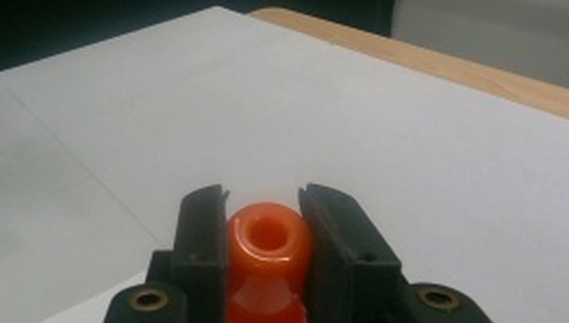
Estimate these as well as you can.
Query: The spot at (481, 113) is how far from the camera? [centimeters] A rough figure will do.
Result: about 39 centimeters
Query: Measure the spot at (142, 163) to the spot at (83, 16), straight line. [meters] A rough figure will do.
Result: about 0.37 meters
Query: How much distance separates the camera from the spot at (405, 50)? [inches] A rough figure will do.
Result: about 21 inches
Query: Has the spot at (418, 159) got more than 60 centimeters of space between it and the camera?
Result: no
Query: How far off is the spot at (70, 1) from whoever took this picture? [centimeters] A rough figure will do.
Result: about 59 centimeters
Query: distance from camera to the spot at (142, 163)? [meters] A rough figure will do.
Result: about 0.33 meters
